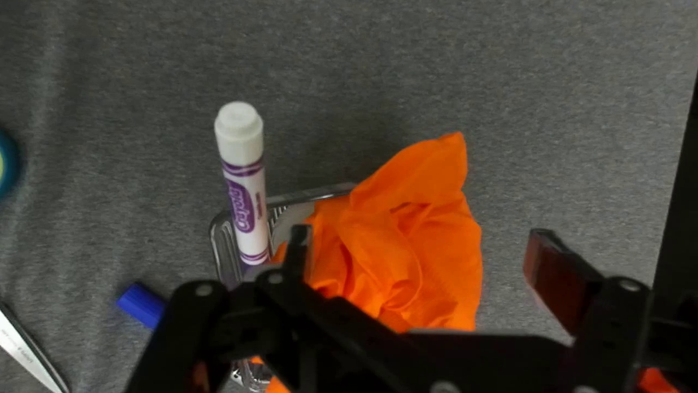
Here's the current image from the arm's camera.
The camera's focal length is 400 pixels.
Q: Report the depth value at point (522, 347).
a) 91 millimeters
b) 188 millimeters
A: a)
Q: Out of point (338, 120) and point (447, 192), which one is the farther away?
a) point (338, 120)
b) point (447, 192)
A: a)
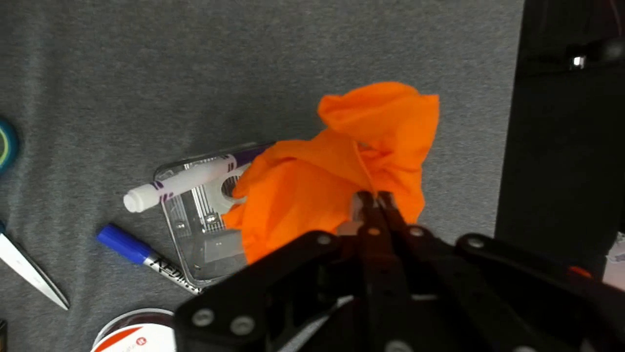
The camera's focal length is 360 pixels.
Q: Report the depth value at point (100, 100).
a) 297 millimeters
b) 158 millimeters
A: a)
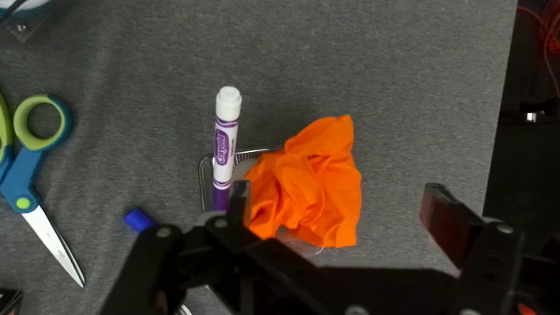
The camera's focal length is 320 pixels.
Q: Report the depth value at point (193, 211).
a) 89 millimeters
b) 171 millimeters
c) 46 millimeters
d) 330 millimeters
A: d)
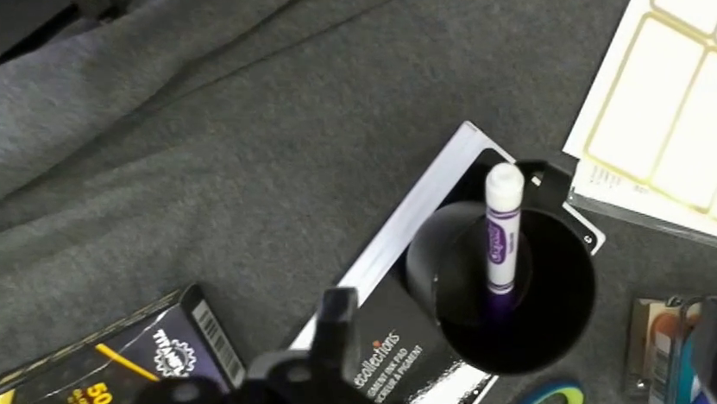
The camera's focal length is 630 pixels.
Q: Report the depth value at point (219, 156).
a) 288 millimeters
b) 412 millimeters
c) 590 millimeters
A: b)
